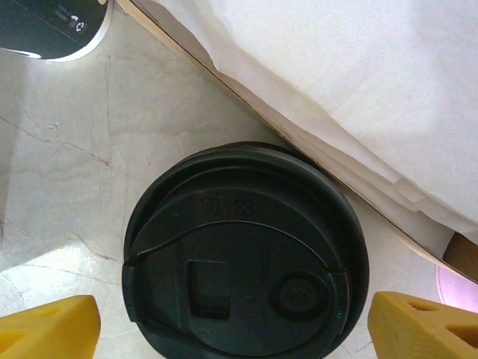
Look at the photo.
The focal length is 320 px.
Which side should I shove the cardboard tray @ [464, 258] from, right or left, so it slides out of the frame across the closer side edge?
left
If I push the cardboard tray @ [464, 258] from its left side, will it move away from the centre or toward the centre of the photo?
away from the centre
